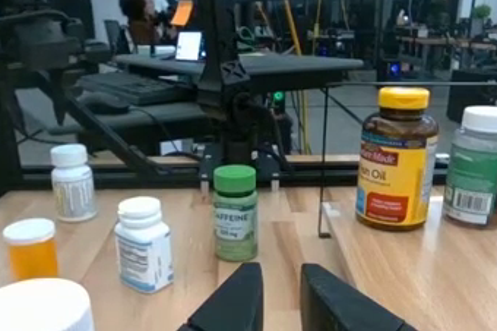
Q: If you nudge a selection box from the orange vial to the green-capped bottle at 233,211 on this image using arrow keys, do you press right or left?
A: right
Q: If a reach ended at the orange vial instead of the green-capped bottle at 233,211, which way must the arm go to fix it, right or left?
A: right
